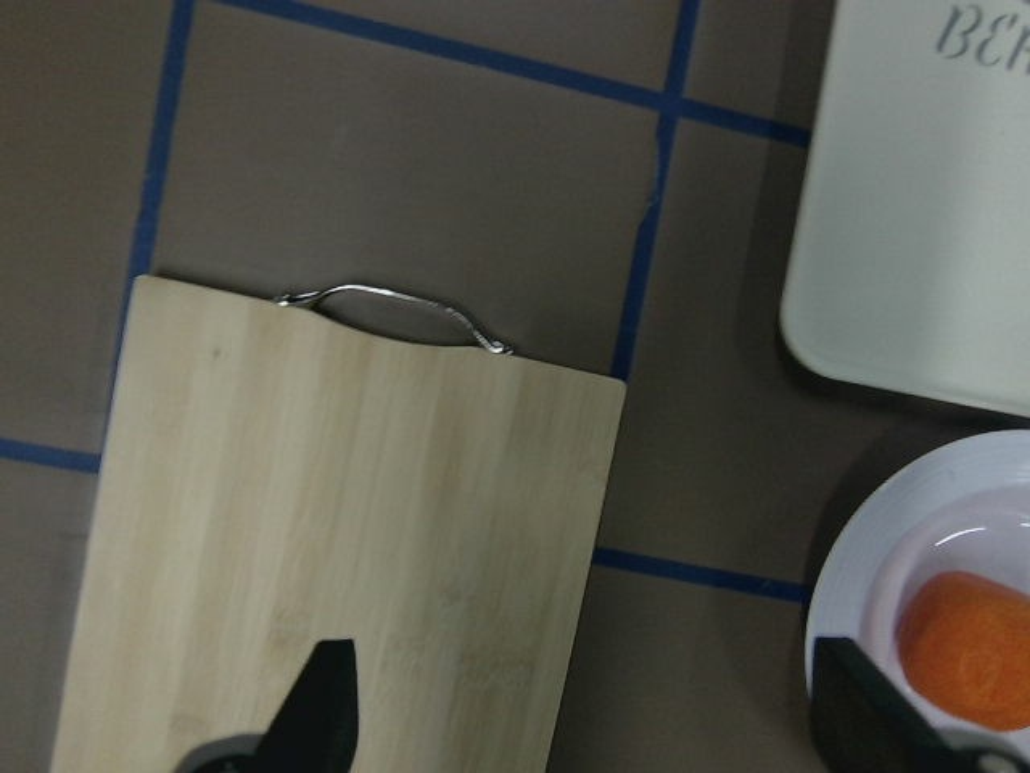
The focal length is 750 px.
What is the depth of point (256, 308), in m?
0.36
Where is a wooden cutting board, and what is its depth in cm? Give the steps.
Pixel: (316, 479)
Edge pixels: (94, 522), (576, 614)
Size in pixels = sqrt((576 - 94)^2 + (614 - 522)^2) = 491 px
Physical size: about 24.2 cm
Distance from the camera = focal length * physical size / size in pixels = 750 * 24.2 / 491 = 37.0 cm
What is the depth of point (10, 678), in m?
0.37
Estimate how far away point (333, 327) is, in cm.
36.6
